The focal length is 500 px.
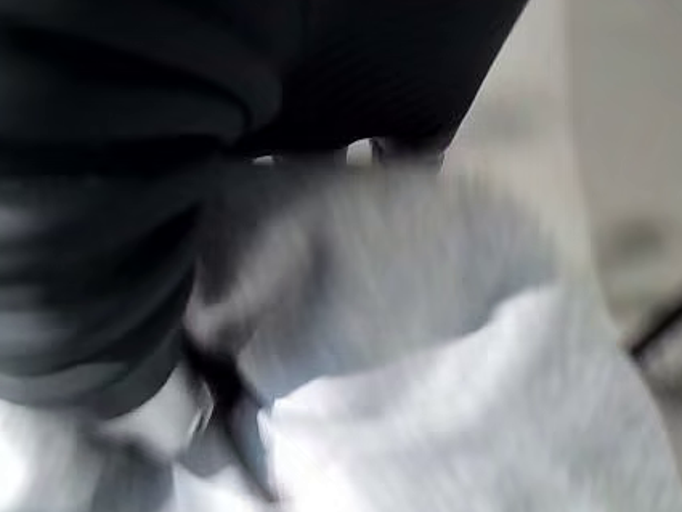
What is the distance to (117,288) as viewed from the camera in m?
0.07

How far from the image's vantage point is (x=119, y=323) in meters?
0.07

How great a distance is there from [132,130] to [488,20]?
0.05 metres

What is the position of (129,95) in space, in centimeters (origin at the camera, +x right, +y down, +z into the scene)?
(-2.3, -1.7, 5.4)

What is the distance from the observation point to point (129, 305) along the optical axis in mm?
72

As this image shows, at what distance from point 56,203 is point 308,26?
0.04 metres

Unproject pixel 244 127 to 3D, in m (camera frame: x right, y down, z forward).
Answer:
(-0.014, -0.019, 0.076)

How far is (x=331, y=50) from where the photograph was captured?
0.07 metres

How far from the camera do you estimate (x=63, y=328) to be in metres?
0.07

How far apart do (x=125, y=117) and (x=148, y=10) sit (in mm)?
12

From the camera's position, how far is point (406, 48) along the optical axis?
7.9cm

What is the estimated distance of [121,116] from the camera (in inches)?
2.16

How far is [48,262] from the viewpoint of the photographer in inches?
2.29

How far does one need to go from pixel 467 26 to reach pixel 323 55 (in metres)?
0.02

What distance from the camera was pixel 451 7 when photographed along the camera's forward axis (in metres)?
0.07

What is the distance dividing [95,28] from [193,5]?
1.0 cm

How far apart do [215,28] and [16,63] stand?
0.02m

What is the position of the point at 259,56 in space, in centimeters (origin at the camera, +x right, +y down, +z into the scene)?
(-1.0, -2.4, 6.4)
